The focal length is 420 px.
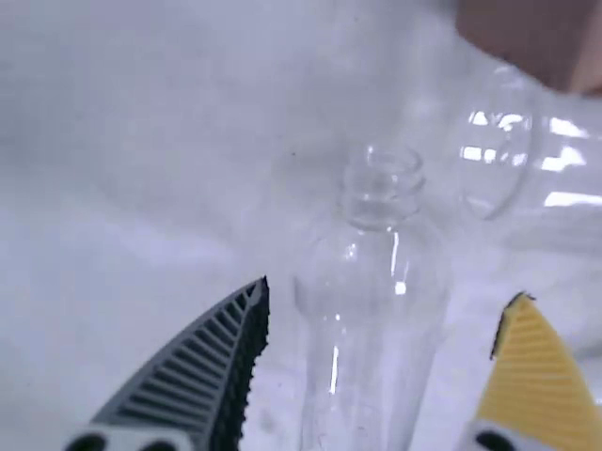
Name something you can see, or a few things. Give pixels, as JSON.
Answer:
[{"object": "clear uncapped bottle", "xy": [372, 310]}]

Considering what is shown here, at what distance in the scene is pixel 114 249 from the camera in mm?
139

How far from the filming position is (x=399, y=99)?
109 millimetres

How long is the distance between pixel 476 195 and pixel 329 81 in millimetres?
54

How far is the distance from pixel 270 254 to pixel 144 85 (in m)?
0.061

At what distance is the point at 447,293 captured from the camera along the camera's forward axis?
5.67 inches

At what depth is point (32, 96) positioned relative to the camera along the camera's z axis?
0.368ft

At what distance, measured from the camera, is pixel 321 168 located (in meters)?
0.121

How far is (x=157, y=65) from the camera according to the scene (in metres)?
0.107

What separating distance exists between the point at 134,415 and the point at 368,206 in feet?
0.265

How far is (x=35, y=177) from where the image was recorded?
125 mm

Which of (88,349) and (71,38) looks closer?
(71,38)

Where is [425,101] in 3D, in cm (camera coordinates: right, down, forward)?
(3.2, -3.2, 10.9)

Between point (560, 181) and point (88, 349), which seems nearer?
point (560, 181)

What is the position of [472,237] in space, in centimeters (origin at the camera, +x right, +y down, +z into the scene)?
(5.3, 0.3, 13.2)

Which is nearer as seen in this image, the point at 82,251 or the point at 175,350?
the point at 175,350

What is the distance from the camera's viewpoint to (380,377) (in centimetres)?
16.3

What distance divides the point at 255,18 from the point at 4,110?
2.86 inches
